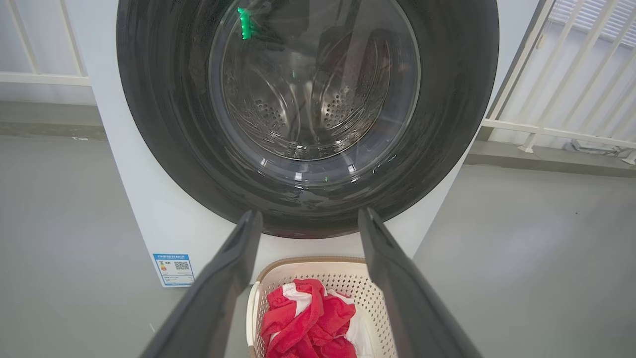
* **the spot at (x=497, y=314) depth (cm):** 62.5
* **the spot at (x=372, y=185) depth (cm):** 45.0
* **the spot at (x=343, y=103) depth (cm):** 43.3
* **the spot at (x=488, y=183) depth (cm):** 123.9
* **the spot at (x=212, y=115) depth (cm):** 38.5
* **the spot at (x=525, y=210) depth (cm):** 106.2
